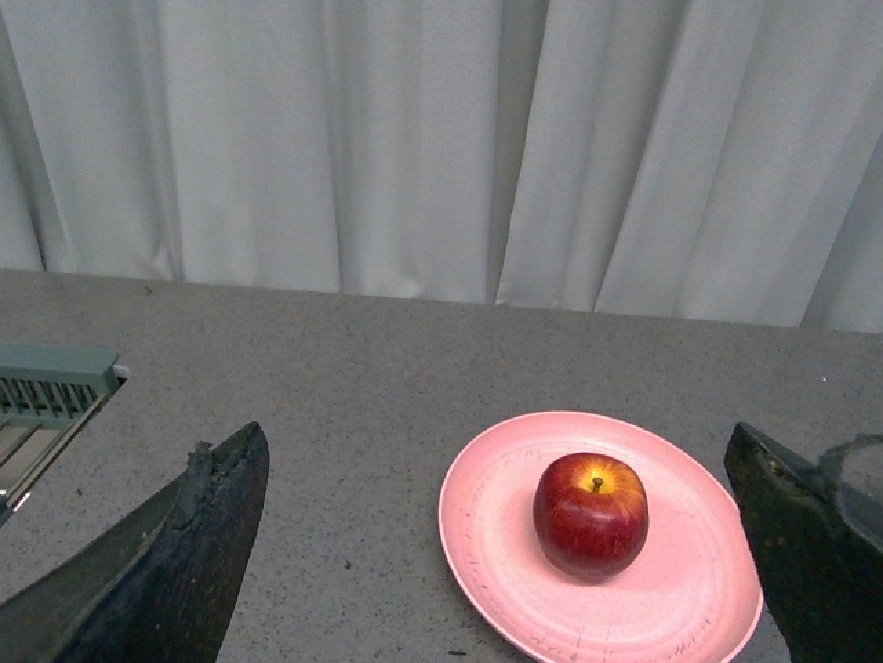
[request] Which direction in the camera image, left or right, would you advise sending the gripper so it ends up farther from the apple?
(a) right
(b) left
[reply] (b) left
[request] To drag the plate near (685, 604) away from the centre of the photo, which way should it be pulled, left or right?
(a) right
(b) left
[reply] (a) right
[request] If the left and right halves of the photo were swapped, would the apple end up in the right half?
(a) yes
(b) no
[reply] (b) no
